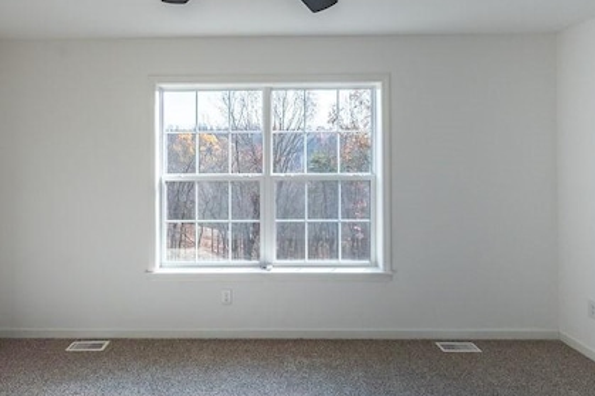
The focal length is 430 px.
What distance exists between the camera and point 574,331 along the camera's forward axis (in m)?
3.48

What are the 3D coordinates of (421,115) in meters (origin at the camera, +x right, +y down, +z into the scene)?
(0.95, -0.66, 3.43)

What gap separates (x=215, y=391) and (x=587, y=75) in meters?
3.31

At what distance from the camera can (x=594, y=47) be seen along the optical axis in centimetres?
314

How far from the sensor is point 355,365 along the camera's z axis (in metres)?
3.05

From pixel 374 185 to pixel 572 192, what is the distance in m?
1.41

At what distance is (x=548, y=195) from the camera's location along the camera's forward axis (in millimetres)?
3551

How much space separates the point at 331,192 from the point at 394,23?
1365mm

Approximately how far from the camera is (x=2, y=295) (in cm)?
322

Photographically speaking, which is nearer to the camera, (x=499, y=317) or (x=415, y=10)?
(x=415, y=10)

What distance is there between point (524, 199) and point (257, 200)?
6.80 feet

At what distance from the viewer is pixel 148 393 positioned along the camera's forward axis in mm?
2572

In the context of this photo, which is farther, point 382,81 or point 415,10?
point 382,81

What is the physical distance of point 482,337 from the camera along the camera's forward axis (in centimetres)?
357

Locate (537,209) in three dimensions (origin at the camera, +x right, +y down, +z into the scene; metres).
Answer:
(1.83, 0.07, 3.55)

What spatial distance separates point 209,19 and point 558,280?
3283 millimetres

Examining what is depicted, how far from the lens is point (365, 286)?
11.4 ft

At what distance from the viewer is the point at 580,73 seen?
3276 millimetres

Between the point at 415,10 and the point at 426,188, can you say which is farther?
the point at 426,188

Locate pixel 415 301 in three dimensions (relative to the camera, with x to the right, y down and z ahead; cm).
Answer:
(89, 79, 353)

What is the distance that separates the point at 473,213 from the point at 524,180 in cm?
47
